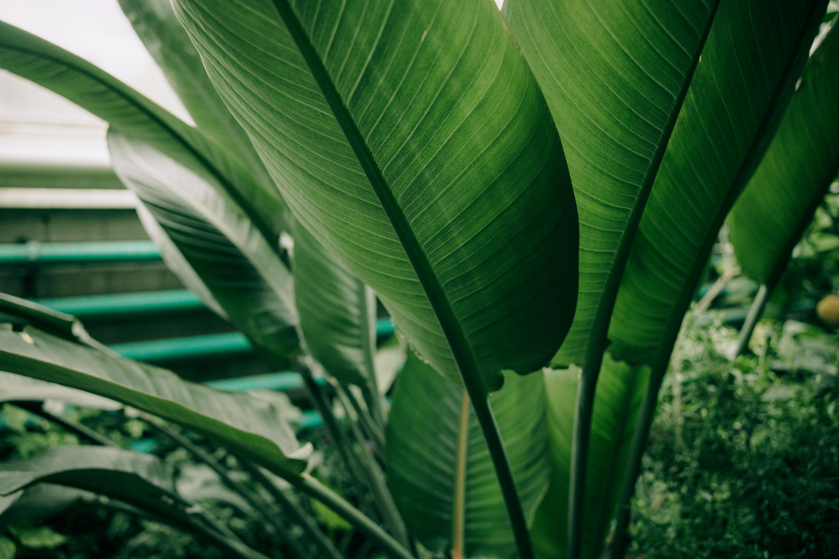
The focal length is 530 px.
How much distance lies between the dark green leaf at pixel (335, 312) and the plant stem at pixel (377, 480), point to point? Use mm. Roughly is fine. ~403 millimetres
